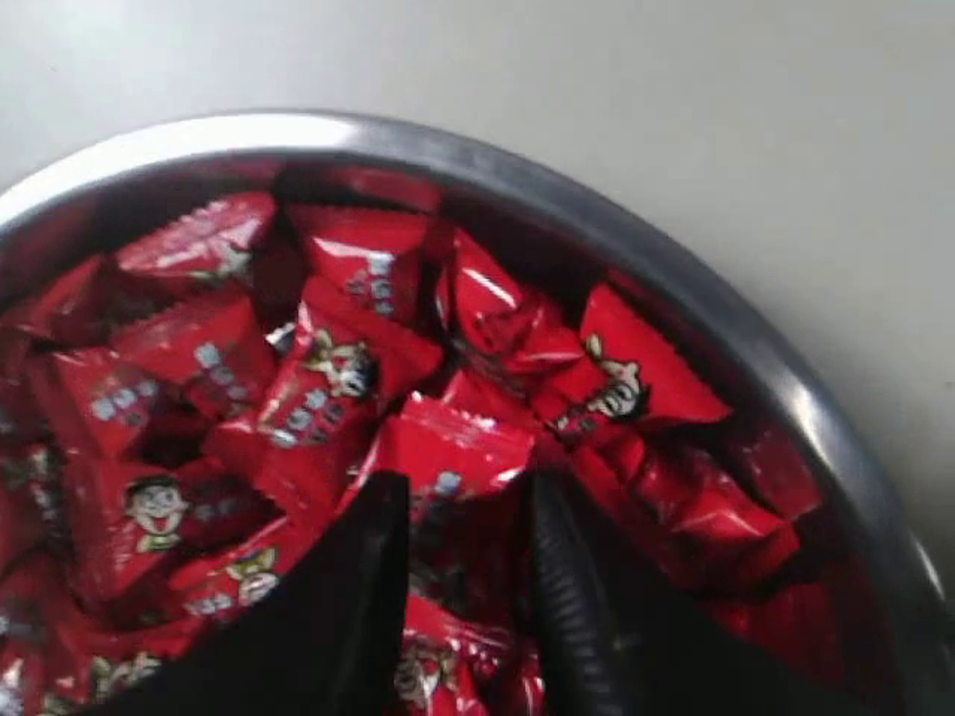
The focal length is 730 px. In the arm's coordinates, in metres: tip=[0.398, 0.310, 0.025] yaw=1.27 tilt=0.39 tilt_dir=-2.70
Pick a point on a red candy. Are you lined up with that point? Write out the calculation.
Red candy: pixel (203, 249)
Spot straight below the gripper: (482, 508)
Offset right in the picture ≈ -0.056 m
Offset up in the picture ≈ 0.043 m
Picture right, in the arm's axes = (cos(yaw), sin(yaw)) = (cos(1.27), sin(1.27)) = (0.296, 0.955)
Picture up, in the arm's axes = (-sin(yaw), cos(yaw)) = (-0.955, 0.296)
Move = offset right * picture right + offset up * picture up = -0.056 * (0.296, 0.955) + 0.043 * (-0.955, 0.296) = (-0.058, -0.041) m
Target = tip + move = (0.398, 0.310) + (-0.058, -0.041) = (0.340, 0.269) m
Length of the move = sqrt((-0.058)^2 + (-0.041)^2) = 0.071 m
Lined up (within 0.02 m)? 0.071 >= 0.02, so no
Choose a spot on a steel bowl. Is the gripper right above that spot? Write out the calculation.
Steel bowl: pixel (555, 231)
Spot straight below the gripper: (482, 508)
Offset right in the picture ≈ 0.011 m
Offset up in the picture ≈ 0.048 m
Picture right, in the arm's axes = (cos(yaw), sin(yaw)) = (cos(1.27), sin(1.27)) = (0.296, 0.955)
Picture up, in the arm's axes = (-sin(yaw), cos(yaw)) = (-0.955, 0.296)
Move = offset right * picture right + offset up * picture up = 0.011 * (0.296, 0.955) + 0.048 * (-0.955, 0.296) = (-0.043, 0.025) m
Target = tip + move = (0.398, 0.310) + (-0.043, 0.025) = (0.355, 0.335) m
Length of the move = sqrt((-0.043)^2 + 0.025^2) = 0.050 m
Lined up (within 0.02 m)? 0.050 >= 0.02, so no
